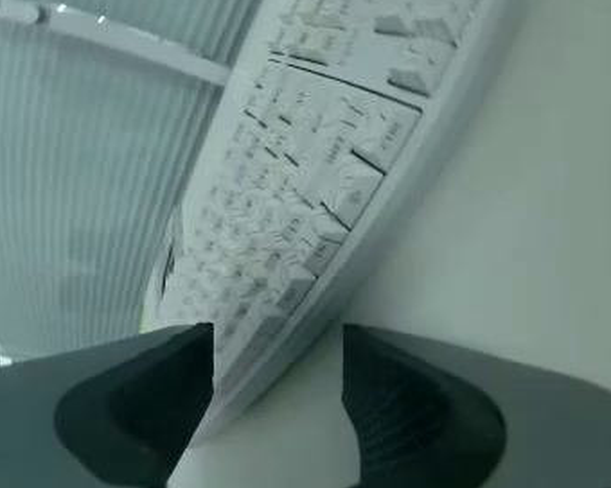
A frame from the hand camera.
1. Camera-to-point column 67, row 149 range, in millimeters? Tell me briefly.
The range from the camera to point column 67, row 149 is 342 mm.
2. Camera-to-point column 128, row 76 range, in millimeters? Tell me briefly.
The range from the camera to point column 128, row 76 is 307 mm.
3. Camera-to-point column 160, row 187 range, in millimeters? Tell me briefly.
The range from the camera to point column 160, row 187 is 451 mm.
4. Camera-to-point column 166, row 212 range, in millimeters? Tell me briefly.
The range from the camera to point column 166, row 212 is 488 mm.
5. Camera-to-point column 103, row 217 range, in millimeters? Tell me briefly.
The range from the camera to point column 103, row 217 is 450 mm.
